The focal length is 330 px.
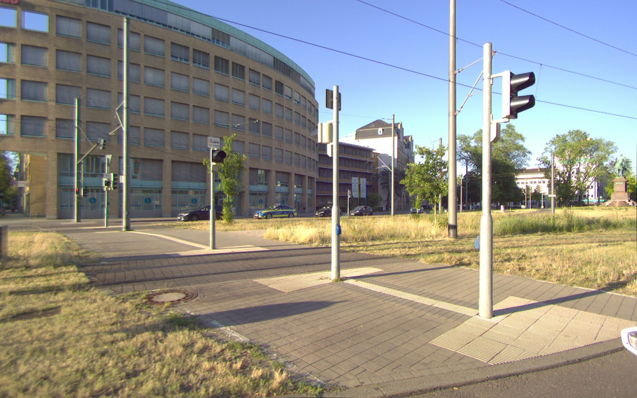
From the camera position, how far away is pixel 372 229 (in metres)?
16.5

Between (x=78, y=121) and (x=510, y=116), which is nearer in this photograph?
(x=510, y=116)

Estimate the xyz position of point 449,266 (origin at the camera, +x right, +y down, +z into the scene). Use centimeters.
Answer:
(295, 144, 748)

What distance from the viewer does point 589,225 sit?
19329mm

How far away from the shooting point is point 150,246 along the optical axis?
9.95 meters

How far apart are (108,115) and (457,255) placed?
40405 millimetres

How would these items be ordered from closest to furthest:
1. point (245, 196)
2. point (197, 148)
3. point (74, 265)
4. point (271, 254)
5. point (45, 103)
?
point (74, 265), point (271, 254), point (45, 103), point (197, 148), point (245, 196)

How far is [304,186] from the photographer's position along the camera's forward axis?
61.6 metres

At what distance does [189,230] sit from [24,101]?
104 feet

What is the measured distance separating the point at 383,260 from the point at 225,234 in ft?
25.4

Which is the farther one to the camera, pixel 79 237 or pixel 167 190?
pixel 167 190

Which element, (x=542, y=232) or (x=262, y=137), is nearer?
(x=542, y=232)

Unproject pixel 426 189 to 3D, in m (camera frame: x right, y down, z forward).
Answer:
(5.98, -0.67, 18.57)

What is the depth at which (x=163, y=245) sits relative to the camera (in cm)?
1039

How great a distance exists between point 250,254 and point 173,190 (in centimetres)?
3943

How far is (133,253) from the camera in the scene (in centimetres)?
873

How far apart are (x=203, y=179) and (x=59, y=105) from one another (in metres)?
16.6

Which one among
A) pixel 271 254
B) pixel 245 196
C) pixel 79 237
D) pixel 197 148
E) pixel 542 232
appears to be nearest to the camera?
pixel 271 254

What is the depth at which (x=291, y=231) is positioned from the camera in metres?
13.1

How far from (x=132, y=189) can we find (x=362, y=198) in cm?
4765

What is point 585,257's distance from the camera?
8561 mm

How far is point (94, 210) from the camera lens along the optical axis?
36627 mm

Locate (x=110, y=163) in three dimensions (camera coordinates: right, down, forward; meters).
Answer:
(-23.65, -4.11, 36.66)
